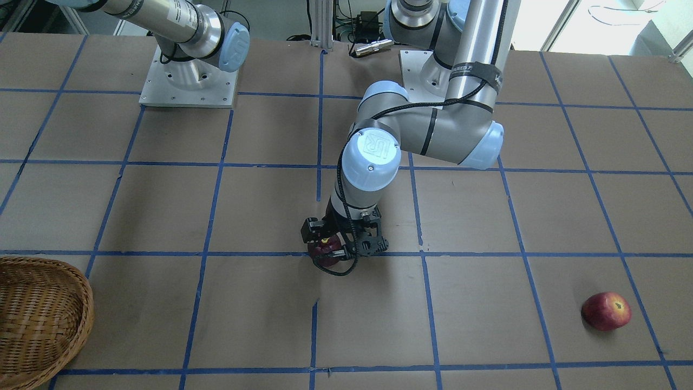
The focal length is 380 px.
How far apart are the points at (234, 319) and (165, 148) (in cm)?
49.8
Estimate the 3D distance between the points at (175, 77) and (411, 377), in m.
0.959
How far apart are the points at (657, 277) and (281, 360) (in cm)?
85.8
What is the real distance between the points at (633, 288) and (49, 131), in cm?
147.8
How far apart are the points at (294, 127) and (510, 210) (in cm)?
60.1
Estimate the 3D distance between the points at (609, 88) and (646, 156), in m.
0.256
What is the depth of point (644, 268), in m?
0.870
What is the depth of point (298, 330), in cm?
76.9
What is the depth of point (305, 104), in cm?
107.5
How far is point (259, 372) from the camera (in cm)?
72.7
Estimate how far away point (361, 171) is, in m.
0.493
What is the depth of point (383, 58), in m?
1.179
